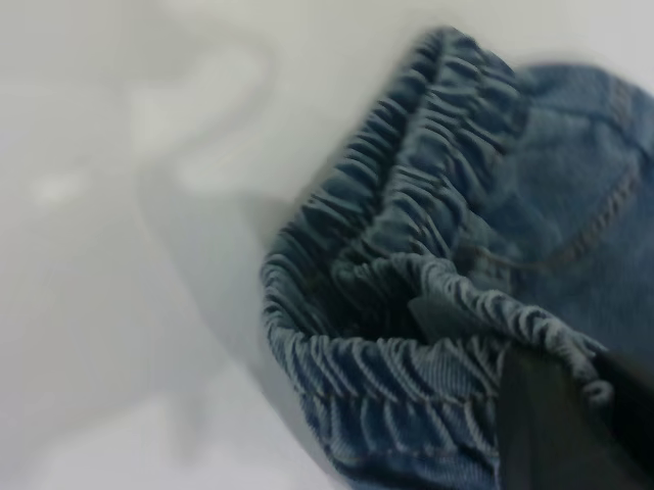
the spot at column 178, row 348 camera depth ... 22 cm
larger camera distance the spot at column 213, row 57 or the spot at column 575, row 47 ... the spot at column 575, row 47
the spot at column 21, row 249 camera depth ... 20 cm
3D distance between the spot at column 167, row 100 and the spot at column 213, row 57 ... 2 cm
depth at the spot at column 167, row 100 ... 21 cm
